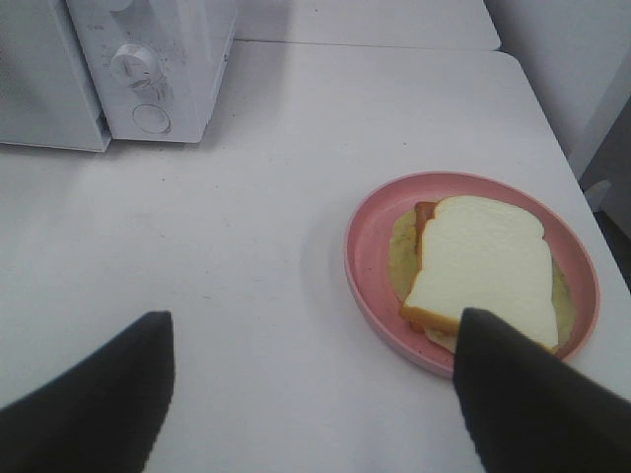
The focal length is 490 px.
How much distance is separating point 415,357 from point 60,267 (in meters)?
0.309

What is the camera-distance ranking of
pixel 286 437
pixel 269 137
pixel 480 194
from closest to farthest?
pixel 286 437 < pixel 480 194 < pixel 269 137

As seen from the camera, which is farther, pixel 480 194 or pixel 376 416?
pixel 480 194

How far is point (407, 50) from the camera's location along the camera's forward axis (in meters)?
0.696

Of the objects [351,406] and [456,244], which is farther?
[456,244]

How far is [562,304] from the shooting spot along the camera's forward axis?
399 millimetres

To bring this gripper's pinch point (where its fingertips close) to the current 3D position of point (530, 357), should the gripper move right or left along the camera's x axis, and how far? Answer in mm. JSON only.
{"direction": "right", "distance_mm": 40}

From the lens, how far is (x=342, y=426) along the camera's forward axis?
34.7 centimetres

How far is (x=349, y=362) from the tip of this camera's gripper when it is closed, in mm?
272

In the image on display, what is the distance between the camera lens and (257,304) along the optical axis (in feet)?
1.350

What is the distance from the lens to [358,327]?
39.9 cm

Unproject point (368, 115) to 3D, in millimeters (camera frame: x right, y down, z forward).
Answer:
(63, -122, 592)

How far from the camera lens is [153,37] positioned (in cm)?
43.2

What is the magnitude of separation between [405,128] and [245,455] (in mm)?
390

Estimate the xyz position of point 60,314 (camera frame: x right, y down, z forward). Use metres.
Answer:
(-0.206, 0.079, 0.401)

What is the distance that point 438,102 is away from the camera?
2.013ft

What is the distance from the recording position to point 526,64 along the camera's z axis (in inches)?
27.69

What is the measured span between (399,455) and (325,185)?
10.40 inches

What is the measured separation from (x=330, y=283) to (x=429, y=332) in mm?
94

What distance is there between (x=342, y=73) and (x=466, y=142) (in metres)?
0.194

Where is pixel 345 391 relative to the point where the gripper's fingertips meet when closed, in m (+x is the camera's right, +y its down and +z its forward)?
(0.022, 0.097, 0.243)

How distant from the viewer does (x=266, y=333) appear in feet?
1.292

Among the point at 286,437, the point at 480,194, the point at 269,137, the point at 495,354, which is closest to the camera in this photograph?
the point at 495,354

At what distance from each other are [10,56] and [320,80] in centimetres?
34.2

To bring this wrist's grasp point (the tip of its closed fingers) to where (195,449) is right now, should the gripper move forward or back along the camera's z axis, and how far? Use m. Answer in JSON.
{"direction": "forward", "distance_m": 0.215}

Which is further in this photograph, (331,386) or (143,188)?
(143,188)

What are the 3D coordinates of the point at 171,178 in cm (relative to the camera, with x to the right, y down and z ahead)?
(-14.9, -4.0, 50.9)
